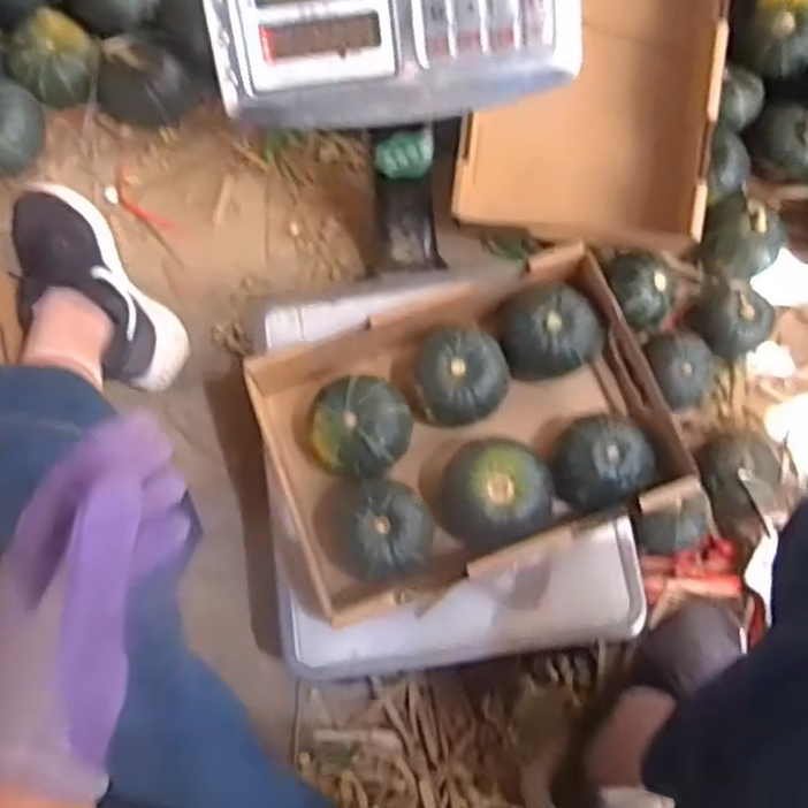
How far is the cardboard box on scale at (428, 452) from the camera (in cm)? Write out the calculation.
Endpoints: (287, 507), (654, 375)
Real size ≈ 32.1 cm
Size in the image = √((654 - 287)² + (507 - 375)²) = 390 px
Focal length ≈ 840 px
Distance = focal length · real size / size in the image = 840 · 32.1 / 390 = 69.1 cm
